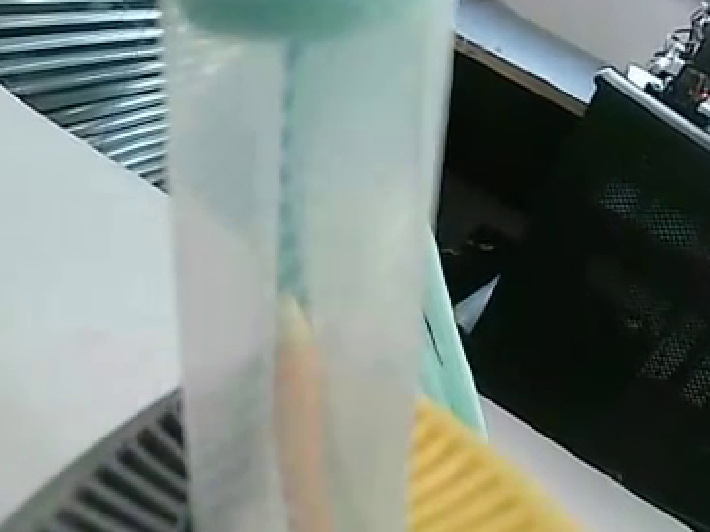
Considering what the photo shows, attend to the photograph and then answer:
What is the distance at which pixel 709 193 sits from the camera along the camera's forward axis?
0.562 meters

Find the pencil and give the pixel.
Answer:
[309,464]

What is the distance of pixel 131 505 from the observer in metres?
0.135

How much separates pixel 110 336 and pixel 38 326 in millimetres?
36

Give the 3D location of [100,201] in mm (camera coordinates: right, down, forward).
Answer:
(-163, -41, 560)

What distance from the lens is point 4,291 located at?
0.454m

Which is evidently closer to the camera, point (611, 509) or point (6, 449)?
point (6, 449)

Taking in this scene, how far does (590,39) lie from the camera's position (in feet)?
6.517

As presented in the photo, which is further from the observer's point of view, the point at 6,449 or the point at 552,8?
the point at 552,8

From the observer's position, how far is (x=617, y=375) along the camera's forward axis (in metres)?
0.682

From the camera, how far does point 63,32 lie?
2.765ft

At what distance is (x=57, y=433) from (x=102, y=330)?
7.9 cm

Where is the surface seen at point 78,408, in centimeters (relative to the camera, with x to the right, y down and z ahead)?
(-12.6, 6.5, 40.9)

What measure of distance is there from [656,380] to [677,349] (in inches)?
1.31

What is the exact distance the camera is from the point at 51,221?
0.521m

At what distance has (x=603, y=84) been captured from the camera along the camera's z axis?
1.852 ft

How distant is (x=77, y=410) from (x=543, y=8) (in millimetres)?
1809

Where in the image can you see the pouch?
[301, 115]

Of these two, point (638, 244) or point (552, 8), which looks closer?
point (638, 244)
